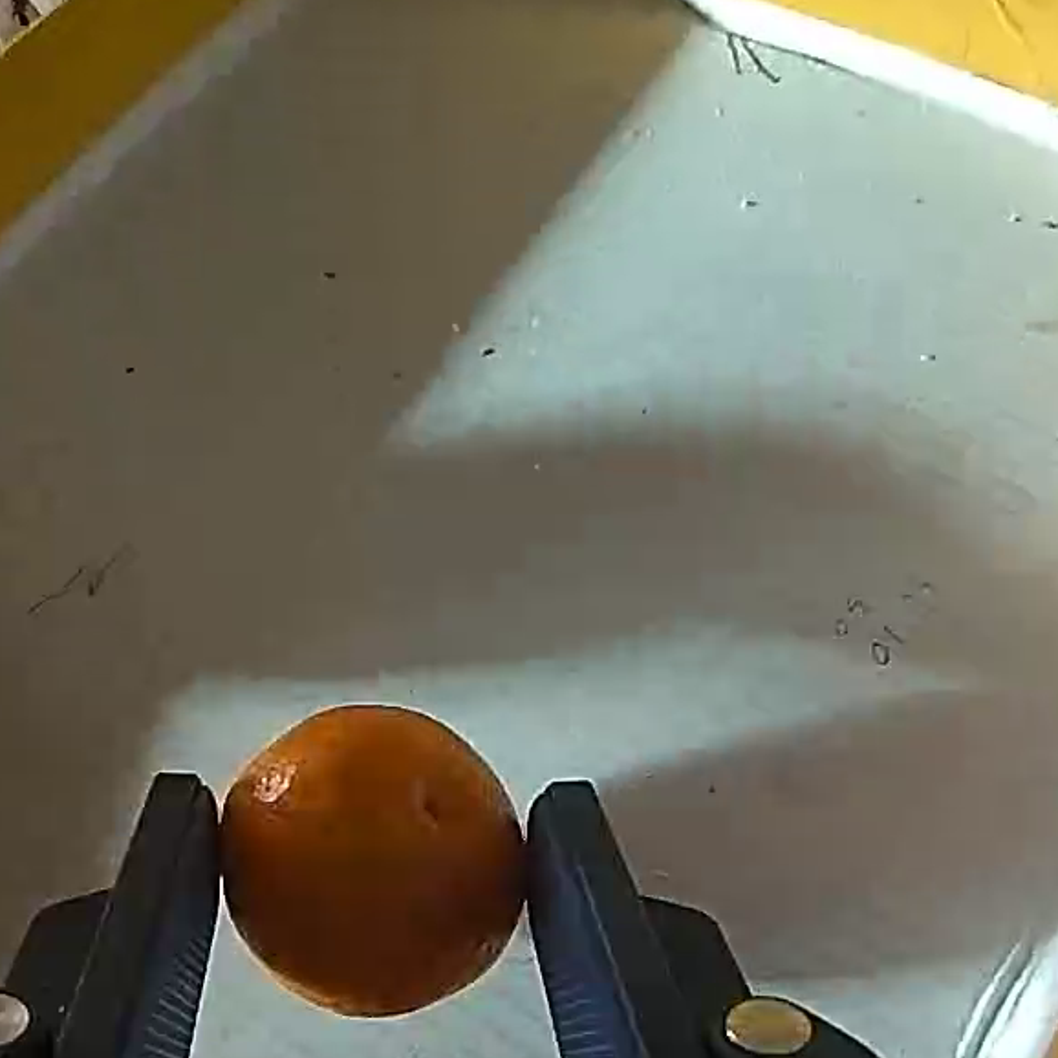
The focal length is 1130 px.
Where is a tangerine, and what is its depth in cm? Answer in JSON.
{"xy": [363, 837], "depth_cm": 10.3}
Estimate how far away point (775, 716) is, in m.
0.140
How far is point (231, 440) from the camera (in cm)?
18.4
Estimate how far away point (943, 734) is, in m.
0.133
